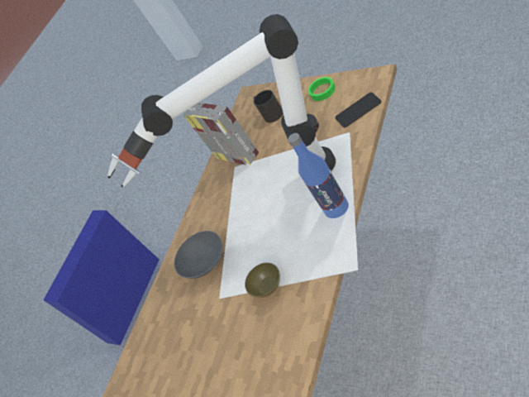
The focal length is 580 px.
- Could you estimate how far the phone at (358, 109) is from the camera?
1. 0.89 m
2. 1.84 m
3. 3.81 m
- 2. 1.84 m
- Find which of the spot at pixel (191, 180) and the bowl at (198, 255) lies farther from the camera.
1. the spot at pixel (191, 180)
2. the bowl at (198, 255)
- 1. the spot at pixel (191, 180)
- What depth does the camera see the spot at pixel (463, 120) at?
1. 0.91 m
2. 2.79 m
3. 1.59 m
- 2. 2.79 m
